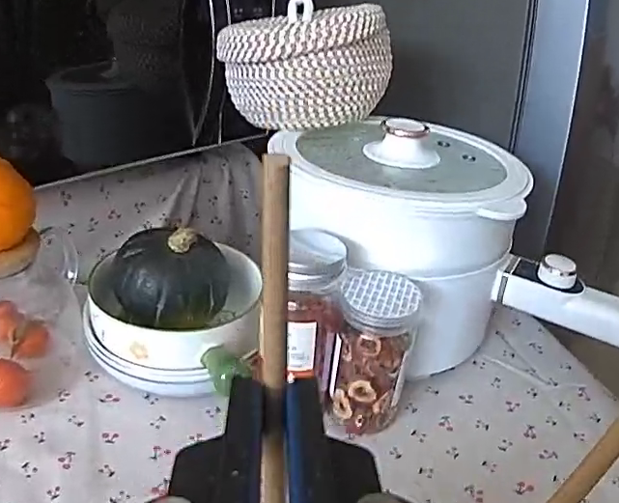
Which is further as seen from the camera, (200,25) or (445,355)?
(200,25)

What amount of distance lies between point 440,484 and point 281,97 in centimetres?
35.4

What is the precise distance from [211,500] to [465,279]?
411 millimetres

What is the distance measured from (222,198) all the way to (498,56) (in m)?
0.394

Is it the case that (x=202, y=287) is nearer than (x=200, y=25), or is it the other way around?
(x=202, y=287)

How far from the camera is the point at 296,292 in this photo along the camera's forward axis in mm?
407

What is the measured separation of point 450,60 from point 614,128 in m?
0.318

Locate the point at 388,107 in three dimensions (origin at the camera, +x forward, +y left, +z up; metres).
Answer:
(0.810, -0.112, 0.200)

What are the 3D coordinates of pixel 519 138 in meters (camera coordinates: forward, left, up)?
(0.690, -0.258, 0.137)

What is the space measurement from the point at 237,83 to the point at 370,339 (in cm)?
27.8

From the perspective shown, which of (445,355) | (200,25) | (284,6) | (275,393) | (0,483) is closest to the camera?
(275,393)

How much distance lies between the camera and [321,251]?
417 mm

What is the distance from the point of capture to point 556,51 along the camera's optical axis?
2.042 ft

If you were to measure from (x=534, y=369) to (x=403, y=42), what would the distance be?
461 mm

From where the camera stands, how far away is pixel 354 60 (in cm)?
51.2

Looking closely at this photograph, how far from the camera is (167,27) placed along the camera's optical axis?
578mm

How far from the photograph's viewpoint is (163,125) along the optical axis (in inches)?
24.78

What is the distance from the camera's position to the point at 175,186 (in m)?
0.705

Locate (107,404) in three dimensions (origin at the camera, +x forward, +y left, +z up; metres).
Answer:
(0.454, 0.163, -0.125)

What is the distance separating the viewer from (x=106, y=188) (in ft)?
2.094

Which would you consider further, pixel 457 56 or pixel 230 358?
pixel 457 56

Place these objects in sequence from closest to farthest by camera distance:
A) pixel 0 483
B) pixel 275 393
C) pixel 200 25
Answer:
pixel 275 393 → pixel 0 483 → pixel 200 25

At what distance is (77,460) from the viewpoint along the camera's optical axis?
39.6 cm
